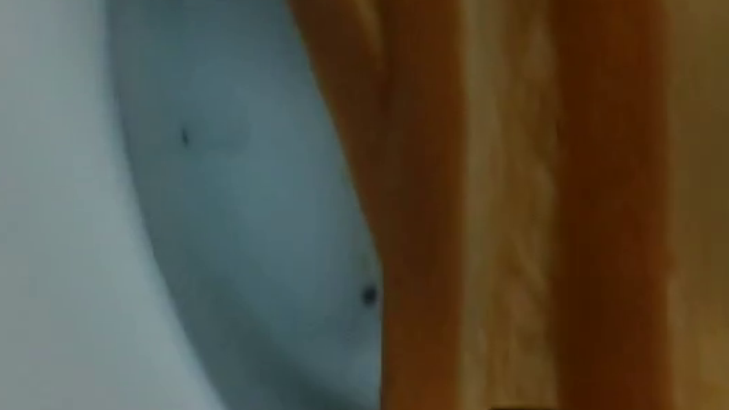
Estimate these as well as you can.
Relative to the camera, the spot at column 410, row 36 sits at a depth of fifteen centimetres.
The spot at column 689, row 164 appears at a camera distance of fifteen centimetres.
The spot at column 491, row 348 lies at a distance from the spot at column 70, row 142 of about six centimetres.
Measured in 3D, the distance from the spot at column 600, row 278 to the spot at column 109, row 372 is six centimetres.
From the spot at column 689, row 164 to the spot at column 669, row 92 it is one centimetre.
